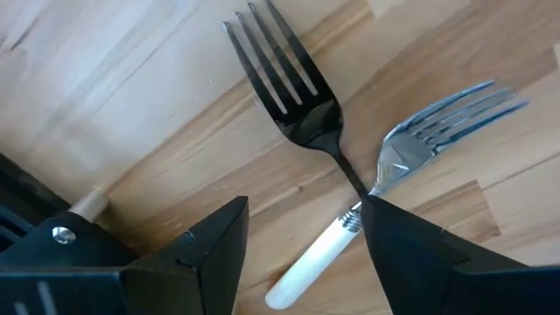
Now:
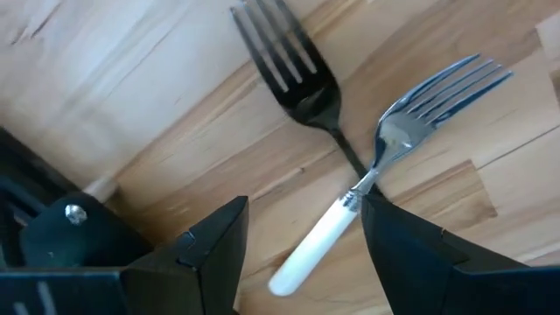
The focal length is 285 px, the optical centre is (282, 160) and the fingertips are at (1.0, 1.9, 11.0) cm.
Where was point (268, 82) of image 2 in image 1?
[264, 102]
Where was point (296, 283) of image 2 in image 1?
[293, 297]
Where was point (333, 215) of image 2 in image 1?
[333, 233]
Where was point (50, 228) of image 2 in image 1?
[39, 247]
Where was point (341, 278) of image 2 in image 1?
[339, 292]
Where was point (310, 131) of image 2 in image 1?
[308, 152]
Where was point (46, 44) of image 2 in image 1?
[29, 56]
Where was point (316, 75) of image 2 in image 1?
[316, 96]
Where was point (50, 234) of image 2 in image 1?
[39, 252]
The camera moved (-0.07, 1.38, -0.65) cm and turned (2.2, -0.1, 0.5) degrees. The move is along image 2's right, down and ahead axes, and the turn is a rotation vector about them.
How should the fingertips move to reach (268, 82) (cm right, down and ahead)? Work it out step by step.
Match in image 1: (264, 102)
Lens distortion: small
Corrected for the turn = (264, 102) rotated by (-2.2, 0.1, -0.5) degrees = (264, 113)
Parallax in y = 113 - 82 = 31 px
Pixels from centre = 113 - 160 = -47 px
Depth = (focal length · move down - pixels from centre · move ahead) / parallax = (285 · 1.38 - (-47) · (-0.65)) / 31 = (393.3 - 30.55) / 31 = 362.75 / 31 = 11.7 cm
Right of the camera = (x - centre x) · depth / focal length = (268 - 282) · 11.7 / 285 = -0.6 cm
Down from the camera = (y - centre y) · depth / focal length = (82 - 160) · 11.7 / 285 = -3.2 cm
Offset = (right, down, depth) - fingertips = (-0.6, -3.2, 11.7) - (1.0, 1.9, 11.0) = (-1.6, -5.1, 0.7) cm
Between the fingers? no
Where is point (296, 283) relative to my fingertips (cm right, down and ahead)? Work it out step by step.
Match in image 1: (293, 297)
Lens distortion: small
Corrected for the turn = (293, 297) rotated by (-2.2, 0.1, -0.5) degrees = (295, 311)
Parallax in y = 311 - 283 = 28 px
Pixels from centre = 311 - 160 = 151 px
Depth = (focal length · move down - pixels from centre · move ahead) / parallax = (285 · 1.38 - 151 · (-0.65)) / 28 = (393.3 - (-98.15)) / 28 = 491.45 / 28 = 17.6 cm
Right of the camera ≈ 0.9 cm
Down from the camera ≈ 7.7 cm
Offset = (right, down, depth) - fingertips = (0.9, 7.7, 17.6) - (1.0, 1.9, 11.0) = (-0.1, 5.8, 6.6) cm
Between the fingers? no
